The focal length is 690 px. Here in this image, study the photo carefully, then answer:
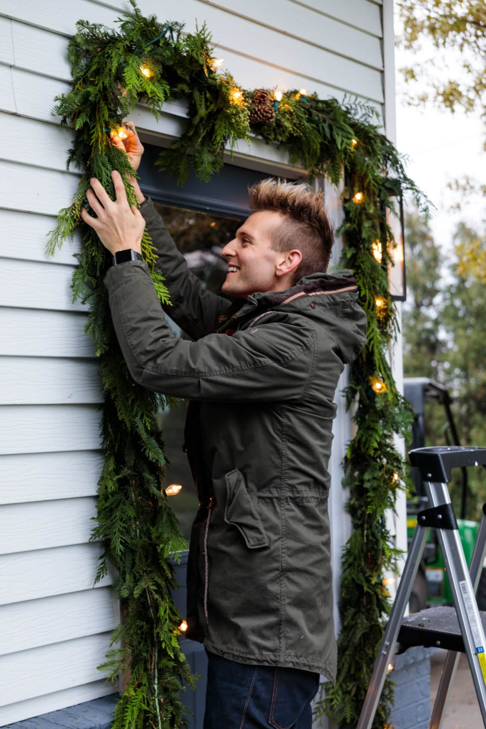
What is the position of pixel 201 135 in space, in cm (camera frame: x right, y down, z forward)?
(-15, -82, 245)

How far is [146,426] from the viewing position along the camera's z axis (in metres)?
2.21

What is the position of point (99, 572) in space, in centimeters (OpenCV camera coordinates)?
(-46, 66, 220)

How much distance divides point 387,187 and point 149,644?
7.18 feet

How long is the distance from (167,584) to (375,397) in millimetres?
1282

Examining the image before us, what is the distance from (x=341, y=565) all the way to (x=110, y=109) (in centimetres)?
210

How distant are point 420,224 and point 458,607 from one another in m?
17.5

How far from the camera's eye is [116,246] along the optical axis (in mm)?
1996

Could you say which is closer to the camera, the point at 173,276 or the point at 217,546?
the point at 217,546

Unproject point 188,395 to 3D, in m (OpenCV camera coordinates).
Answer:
(-0.15, 0.08, 1.85)

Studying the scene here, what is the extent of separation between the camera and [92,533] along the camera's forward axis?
7.32 ft

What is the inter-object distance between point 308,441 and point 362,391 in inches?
45.1

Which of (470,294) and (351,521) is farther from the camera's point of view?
(470,294)

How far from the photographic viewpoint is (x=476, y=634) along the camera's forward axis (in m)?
2.07

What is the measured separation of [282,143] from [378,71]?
89cm

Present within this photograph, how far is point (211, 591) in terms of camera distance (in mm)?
1978

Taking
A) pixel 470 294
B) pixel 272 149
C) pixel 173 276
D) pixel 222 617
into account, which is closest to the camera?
pixel 222 617

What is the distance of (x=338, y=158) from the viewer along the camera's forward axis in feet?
9.54

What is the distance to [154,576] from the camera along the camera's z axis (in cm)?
219

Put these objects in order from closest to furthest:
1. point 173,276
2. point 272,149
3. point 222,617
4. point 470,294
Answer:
point 222,617, point 173,276, point 272,149, point 470,294

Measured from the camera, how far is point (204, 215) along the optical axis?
3113mm

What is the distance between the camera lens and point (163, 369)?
182cm

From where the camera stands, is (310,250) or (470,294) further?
(470,294)
